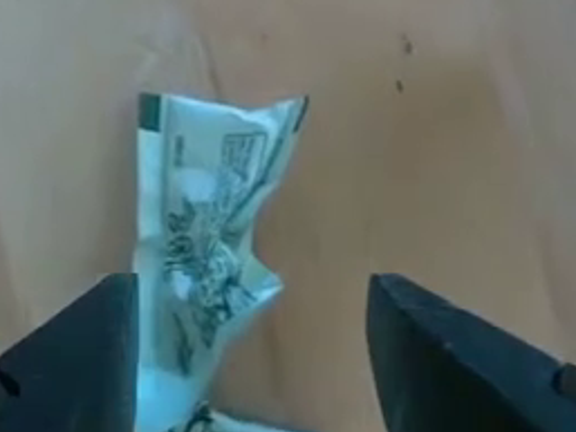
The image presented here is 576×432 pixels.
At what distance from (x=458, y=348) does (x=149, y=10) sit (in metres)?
0.078

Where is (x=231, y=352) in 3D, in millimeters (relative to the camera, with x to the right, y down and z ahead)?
(-10, 24, 127)

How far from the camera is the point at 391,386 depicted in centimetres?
10.1

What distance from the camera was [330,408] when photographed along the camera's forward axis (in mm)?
126

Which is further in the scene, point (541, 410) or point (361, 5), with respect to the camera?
point (361, 5)

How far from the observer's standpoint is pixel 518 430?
7.2 cm

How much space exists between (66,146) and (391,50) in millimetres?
59

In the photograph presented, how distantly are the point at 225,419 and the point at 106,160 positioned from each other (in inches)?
1.95

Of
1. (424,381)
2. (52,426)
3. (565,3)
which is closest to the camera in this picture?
(52,426)

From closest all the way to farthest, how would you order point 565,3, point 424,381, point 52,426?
1. point 52,426
2. point 424,381
3. point 565,3

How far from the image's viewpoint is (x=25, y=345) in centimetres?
7.7

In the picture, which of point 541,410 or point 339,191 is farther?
point 339,191

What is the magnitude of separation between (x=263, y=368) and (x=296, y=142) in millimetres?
39

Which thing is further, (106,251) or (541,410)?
(106,251)

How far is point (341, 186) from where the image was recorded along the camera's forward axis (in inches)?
4.88

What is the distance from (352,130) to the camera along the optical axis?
123 mm

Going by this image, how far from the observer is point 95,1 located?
0.125 m

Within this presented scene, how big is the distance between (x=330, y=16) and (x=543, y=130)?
39 millimetres

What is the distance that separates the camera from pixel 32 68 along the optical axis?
0.417 ft

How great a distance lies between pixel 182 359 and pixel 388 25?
2.57 inches

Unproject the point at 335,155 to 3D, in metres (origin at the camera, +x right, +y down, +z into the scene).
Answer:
(0.007, -0.010, 0.124)

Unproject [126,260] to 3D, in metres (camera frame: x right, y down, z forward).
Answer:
(-0.029, 0.008, 0.127)

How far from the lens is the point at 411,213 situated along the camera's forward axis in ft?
0.405
